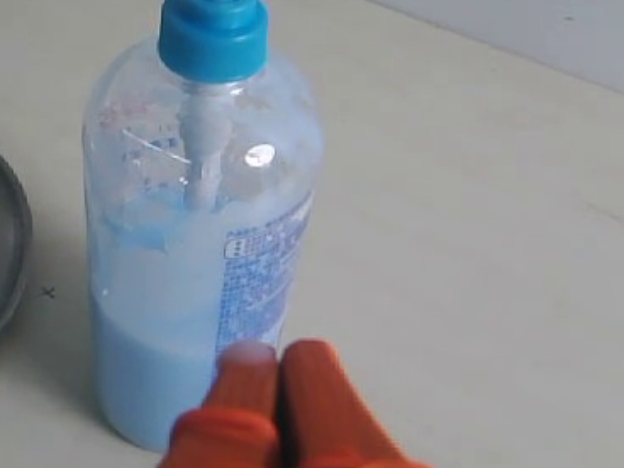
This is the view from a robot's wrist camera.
the point at (233, 16) depth: 24.7 cm
larger camera distance the point at (504, 83) or the point at (273, 267): The point at (504, 83)
further back: the point at (345, 56) or the point at (350, 178): The point at (345, 56)
the point at (0, 78) depth: 53.7 cm
the point at (573, 90) z distance from camera: 62.2 cm
